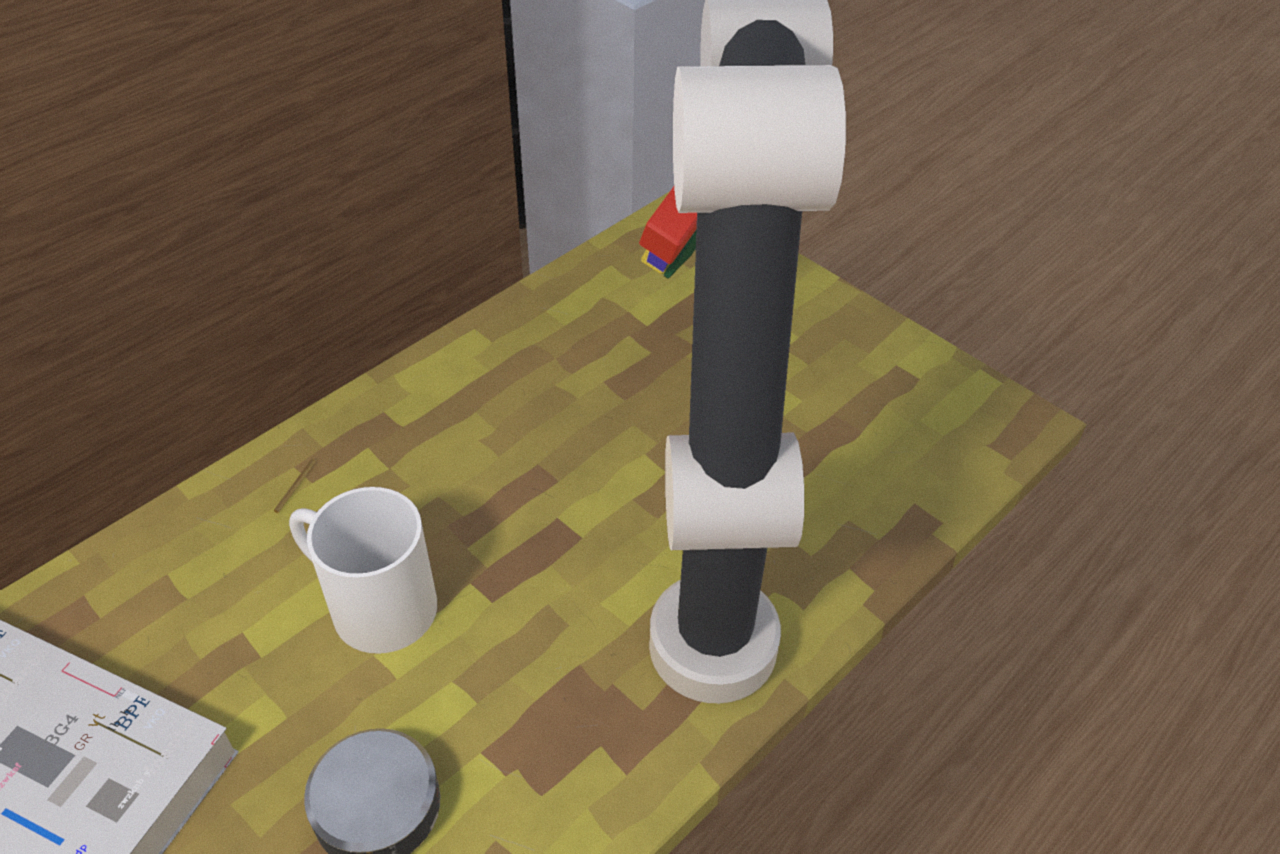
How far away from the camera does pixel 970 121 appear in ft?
9.252

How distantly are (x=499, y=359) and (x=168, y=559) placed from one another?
1.102 ft

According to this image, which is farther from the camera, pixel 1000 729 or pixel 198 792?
pixel 1000 729

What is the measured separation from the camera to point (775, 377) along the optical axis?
0.647 meters

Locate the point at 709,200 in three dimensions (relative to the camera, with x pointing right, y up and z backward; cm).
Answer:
(3.5, 11.4, -57.4)

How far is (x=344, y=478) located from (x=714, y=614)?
36.5cm

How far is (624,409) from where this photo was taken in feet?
3.358

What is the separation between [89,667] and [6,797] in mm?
98

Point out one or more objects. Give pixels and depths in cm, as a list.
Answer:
- mug [366, 546]: 87.6 cm

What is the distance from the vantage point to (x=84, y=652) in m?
0.848

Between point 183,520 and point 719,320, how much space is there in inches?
21.10

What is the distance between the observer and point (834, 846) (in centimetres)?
158.7

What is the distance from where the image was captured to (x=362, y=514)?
0.848 m

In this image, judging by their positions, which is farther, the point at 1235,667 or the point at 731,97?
the point at 1235,667

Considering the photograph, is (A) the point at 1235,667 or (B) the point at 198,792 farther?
(A) the point at 1235,667

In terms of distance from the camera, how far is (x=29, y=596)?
880 millimetres

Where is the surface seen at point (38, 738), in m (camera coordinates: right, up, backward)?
(-0.403, -0.209, -0.763)

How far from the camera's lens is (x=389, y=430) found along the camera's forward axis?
1.002 meters
